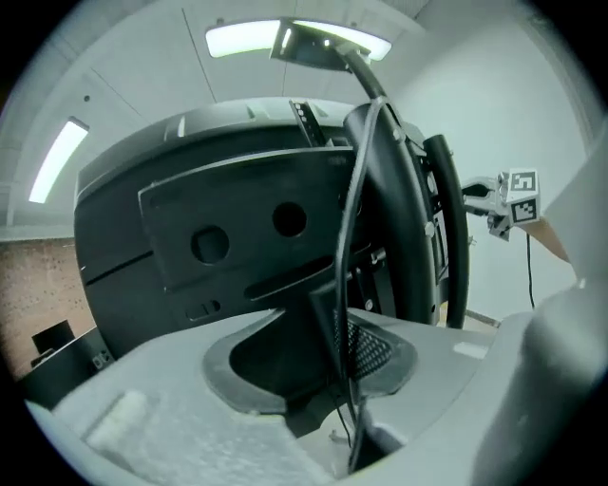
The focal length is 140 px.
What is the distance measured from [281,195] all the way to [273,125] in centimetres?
18.7

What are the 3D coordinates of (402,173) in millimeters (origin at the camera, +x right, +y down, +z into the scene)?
(85, -60, 107)

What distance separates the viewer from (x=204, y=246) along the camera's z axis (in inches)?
3.62

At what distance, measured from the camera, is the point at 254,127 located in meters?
0.192

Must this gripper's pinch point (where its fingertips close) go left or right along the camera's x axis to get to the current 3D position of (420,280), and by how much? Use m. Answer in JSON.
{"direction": "right", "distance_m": 0.108}

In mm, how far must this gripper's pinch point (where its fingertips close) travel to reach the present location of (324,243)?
55

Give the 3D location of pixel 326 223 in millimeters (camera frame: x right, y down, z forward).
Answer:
(18, -16, 131)

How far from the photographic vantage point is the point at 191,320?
0.093m

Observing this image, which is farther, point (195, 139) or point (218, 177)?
point (195, 139)

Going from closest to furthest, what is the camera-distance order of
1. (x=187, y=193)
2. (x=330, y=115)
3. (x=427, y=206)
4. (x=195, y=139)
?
(x=187, y=193), (x=427, y=206), (x=195, y=139), (x=330, y=115)

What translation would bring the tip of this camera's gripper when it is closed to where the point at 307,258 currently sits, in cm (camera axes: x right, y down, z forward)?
(-0.7, -3.8, 1.4)

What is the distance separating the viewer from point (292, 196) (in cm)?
11.8

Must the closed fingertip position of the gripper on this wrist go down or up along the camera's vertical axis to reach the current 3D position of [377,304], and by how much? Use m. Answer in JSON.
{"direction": "down", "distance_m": 0.051}

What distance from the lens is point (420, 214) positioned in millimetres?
111

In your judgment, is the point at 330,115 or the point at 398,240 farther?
the point at 330,115

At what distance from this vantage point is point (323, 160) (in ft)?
0.428

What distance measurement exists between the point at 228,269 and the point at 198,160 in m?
0.176

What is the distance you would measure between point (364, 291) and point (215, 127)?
34.6 cm

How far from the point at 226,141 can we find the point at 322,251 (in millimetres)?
214

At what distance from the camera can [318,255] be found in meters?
0.128

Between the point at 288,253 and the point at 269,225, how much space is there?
0.028 meters

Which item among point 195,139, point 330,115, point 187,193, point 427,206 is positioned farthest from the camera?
point 330,115

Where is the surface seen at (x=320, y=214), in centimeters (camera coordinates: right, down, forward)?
(1.3, -2.4, 12.9)

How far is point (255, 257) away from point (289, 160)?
0.088m

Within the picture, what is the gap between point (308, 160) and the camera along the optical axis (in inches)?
4.89

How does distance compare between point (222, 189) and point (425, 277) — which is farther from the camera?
point (425, 277)

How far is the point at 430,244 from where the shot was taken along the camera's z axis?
0.374 ft
